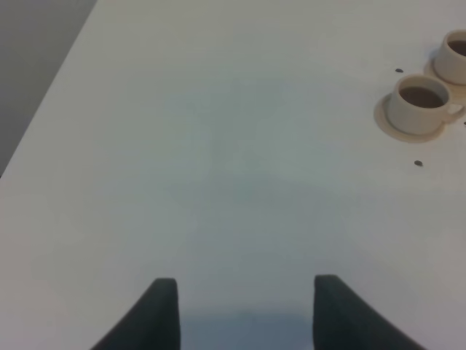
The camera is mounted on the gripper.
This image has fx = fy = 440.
| L/R of the handle w.r.t. gripper | right |
| remaining gripper advance to the handle | 27.5cm |
